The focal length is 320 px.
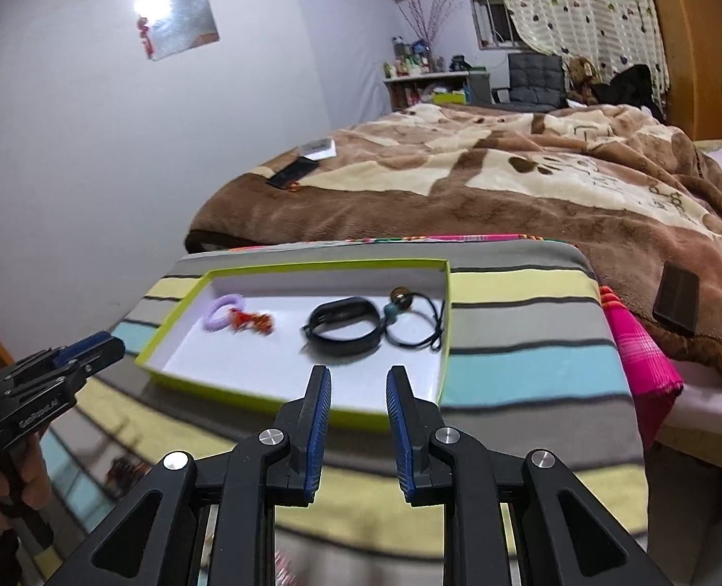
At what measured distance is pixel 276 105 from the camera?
1576 mm

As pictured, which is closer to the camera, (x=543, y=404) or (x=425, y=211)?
(x=543, y=404)

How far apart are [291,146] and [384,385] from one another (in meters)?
1.855

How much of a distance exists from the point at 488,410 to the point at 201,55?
6.038 ft

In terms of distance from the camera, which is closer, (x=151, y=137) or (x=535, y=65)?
(x=151, y=137)

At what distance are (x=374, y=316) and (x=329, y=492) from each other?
150 millimetres

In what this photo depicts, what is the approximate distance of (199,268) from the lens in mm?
442

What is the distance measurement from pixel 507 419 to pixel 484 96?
247.3 centimetres

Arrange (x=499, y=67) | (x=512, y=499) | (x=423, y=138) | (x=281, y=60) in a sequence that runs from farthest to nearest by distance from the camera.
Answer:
(x=499, y=67), (x=281, y=60), (x=423, y=138), (x=512, y=499)

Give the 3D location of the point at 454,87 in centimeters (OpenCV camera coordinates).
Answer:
(72.2, -157.3, 196.9)

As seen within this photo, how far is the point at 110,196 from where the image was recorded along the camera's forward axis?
3.478 feet

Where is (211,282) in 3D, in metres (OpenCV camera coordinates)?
(-0.184, -0.013, 0.359)

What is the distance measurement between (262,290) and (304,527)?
256 mm

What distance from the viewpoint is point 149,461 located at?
19.5 centimetres

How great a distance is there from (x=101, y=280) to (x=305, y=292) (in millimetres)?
1428

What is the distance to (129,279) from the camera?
1.250 m

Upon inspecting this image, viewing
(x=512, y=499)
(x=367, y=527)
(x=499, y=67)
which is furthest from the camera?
(x=499, y=67)

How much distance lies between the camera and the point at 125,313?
1.273 m

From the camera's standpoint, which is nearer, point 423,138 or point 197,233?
point 197,233

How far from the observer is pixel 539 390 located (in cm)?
18.5

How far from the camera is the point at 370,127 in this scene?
1.093 meters

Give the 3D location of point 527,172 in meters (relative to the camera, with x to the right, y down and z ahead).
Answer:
(0.378, -0.276, 0.610)

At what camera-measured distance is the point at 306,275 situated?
0.322m
